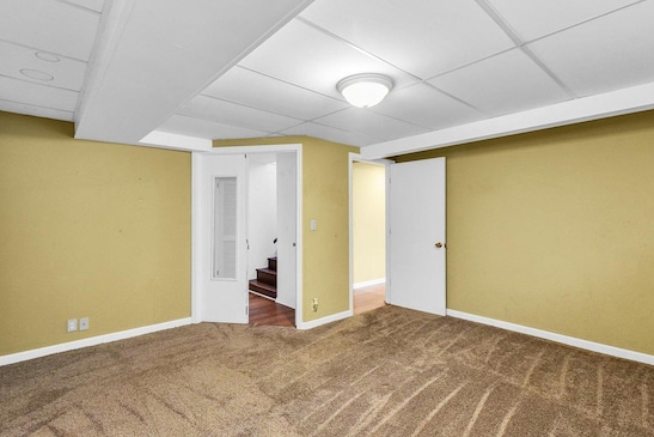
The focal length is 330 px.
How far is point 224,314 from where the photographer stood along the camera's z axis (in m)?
4.23

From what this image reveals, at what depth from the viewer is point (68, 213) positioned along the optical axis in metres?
3.39

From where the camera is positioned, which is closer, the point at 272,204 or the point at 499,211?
the point at 499,211

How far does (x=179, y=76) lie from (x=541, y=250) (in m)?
3.80

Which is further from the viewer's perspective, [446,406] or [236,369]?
[236,369]

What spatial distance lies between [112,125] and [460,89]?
2907 mm

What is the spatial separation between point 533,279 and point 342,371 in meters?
2.40

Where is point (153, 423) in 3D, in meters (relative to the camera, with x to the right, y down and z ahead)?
(-1.12, 1.33, 2.19)

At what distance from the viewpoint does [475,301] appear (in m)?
4.15

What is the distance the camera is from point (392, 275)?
4954 mm

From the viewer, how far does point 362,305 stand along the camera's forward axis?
502cm

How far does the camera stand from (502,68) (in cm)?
223

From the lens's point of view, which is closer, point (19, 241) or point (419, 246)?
point (19, 241)

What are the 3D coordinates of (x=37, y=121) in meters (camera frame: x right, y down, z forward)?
(-2.74, -0.92, 3.23)

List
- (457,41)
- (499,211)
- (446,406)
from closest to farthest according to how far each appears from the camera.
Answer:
(457,41)
(446,406)
(499,211)

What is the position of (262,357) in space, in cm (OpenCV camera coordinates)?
(-61, 133, 320)

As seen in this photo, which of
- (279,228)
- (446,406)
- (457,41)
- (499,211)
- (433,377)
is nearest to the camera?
(457,41)

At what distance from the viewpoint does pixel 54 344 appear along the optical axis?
10.9ft

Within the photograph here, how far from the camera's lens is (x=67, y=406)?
2391mm

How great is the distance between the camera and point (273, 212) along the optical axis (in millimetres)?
7244

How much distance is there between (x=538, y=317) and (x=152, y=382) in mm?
3859

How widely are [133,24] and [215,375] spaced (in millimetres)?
2571

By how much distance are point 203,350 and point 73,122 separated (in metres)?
2.64
